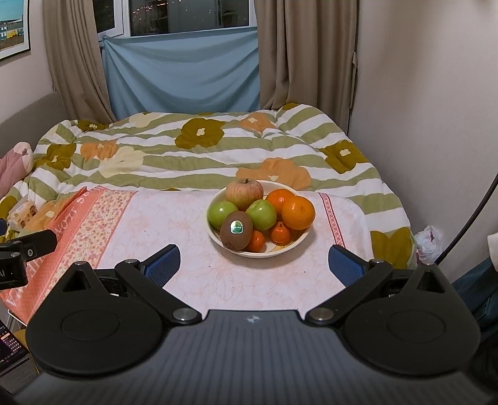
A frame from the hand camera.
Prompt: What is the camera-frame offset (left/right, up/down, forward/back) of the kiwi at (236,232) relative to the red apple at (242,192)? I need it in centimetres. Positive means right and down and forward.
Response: (-0.7, +6.1, -8.4)

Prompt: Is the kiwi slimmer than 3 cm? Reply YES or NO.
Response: NO.

